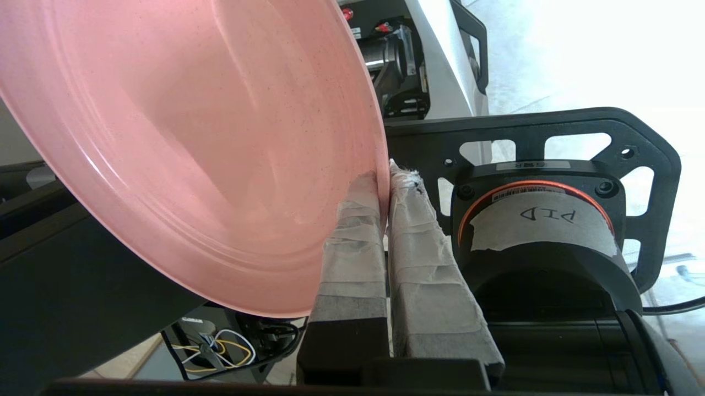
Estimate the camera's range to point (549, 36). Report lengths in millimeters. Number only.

905

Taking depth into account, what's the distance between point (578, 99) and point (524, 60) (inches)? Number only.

7.3

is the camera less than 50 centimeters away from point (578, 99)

No.

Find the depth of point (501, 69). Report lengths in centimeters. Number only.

97.4

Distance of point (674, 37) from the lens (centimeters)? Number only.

84.3

